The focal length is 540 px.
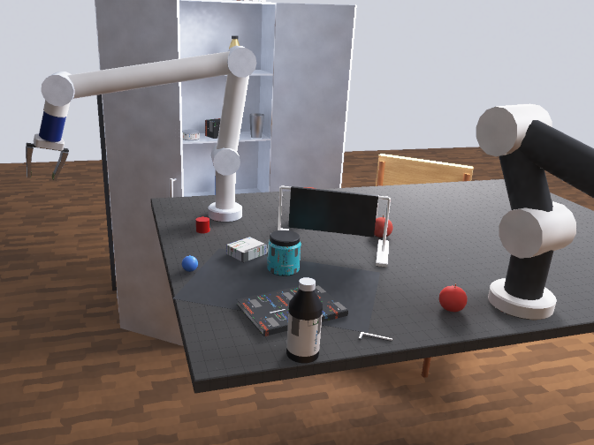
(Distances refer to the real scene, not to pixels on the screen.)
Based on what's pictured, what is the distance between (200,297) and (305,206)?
417mm

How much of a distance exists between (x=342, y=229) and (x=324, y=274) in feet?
0.557

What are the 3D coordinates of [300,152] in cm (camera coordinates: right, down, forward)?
(1.6, -32.1, 247.9)

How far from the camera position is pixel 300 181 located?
2525 mm

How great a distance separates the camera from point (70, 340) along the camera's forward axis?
246.2 cm

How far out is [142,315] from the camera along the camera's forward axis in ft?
8.196

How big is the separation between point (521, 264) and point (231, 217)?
84.3 cm

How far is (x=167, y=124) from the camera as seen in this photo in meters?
2.117

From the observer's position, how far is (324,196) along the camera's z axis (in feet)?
4.843

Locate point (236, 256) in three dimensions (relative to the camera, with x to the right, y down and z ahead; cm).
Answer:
(-16.1, 9.0, 143.1)

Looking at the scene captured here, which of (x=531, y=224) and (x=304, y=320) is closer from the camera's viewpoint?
(x=304, y=320)

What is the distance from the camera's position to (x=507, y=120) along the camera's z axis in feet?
3.852

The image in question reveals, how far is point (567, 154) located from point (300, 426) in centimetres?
140.1

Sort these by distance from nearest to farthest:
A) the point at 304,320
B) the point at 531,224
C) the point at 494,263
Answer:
the point at 304,320 < the point at 531,224 < the point at 494,263

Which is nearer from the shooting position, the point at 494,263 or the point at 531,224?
the point at 531,224

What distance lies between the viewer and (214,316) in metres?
1.161

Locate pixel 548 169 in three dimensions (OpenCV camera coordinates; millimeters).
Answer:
(525, -110, 1159)

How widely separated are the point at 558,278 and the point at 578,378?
126.8 cm

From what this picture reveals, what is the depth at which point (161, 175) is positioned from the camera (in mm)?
2205

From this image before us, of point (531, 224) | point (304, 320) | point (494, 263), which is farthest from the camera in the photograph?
point (494, 263)

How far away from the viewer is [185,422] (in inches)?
79.54

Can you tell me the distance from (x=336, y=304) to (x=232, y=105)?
69.2cm
